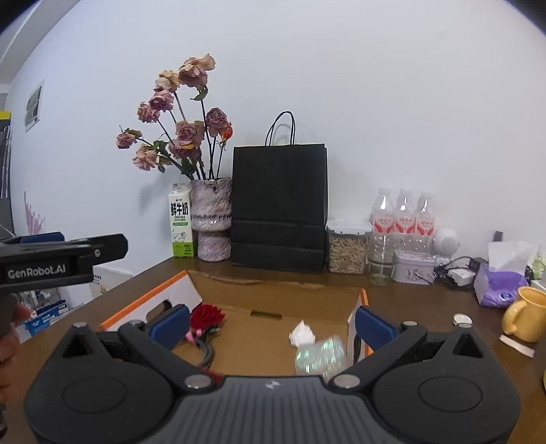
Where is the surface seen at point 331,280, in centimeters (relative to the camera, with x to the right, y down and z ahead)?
(14.1, 8.4, 61.0)

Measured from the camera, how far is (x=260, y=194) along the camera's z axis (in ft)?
2.135

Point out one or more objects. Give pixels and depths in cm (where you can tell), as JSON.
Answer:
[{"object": "glass", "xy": [382, 264]}, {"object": "milk carton", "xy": [179, 222], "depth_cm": 75.3}, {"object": "black bag", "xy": [278, 208], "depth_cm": 64.4}, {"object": "yellow mug", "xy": [524, 314]}, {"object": "brown table", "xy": [426, 307], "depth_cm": 45.0}, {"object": "tin", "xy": [414, 269], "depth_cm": 56.1}]

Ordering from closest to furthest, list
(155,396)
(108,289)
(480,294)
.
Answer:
(155,396), (480,294), (108,289)

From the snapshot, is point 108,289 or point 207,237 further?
point 108,289

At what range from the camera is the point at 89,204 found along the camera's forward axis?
100.5 centimetres

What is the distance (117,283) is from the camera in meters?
1.062

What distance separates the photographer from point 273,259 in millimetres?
675

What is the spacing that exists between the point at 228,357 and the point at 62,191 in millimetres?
1444

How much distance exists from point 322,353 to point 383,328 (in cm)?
18.9

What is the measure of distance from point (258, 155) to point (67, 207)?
122.1 cm

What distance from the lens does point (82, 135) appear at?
922 mm

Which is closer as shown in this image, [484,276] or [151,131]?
[484,276]

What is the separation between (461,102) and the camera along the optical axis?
504 millimetres

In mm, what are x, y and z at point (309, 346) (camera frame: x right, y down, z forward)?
(42, 121, 288)

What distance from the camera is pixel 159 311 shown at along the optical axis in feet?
1.229

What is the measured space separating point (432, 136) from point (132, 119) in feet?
3.522

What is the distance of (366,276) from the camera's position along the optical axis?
0.626 meters
